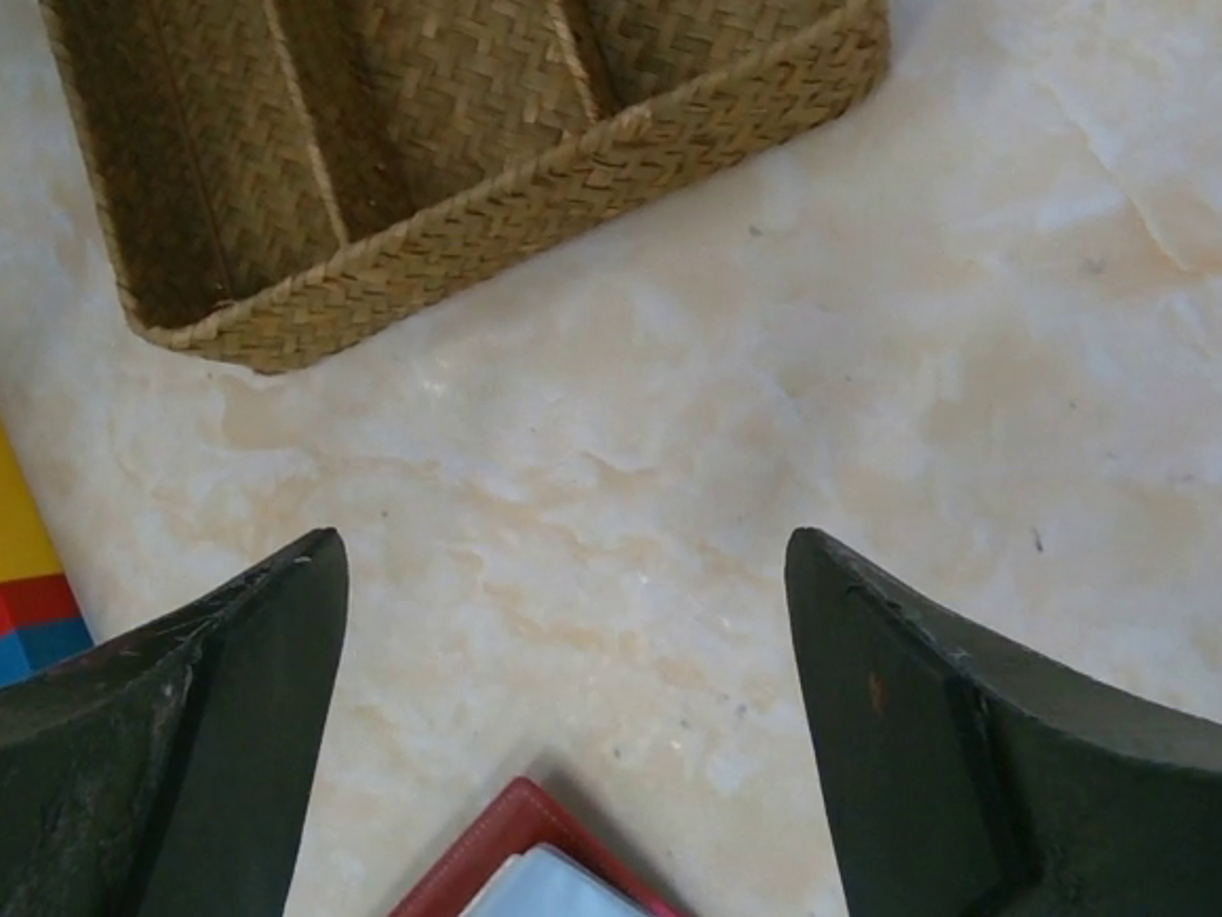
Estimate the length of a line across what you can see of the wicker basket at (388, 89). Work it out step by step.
True size ~ 23.3 cm
Opposite edges: (81, 140), (782, 140)
Size in the image = 782 - 81 = 701 px
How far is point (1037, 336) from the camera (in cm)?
27.3
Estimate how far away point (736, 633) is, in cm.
29.6
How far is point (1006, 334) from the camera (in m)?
0.28
